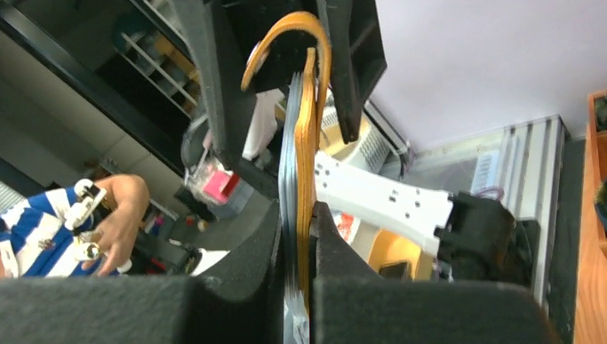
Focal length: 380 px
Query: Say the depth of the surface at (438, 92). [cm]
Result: Around 68.1 centimetres.
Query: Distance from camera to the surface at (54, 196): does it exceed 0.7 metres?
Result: yes
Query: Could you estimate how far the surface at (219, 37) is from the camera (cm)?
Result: Looks like 16.1 centimetres.
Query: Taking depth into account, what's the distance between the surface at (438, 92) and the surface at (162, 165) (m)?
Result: Roughly 3.916 metres.
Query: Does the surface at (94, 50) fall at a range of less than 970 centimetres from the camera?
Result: yes
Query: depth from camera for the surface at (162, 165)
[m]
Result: It's about 4.177 metres away.
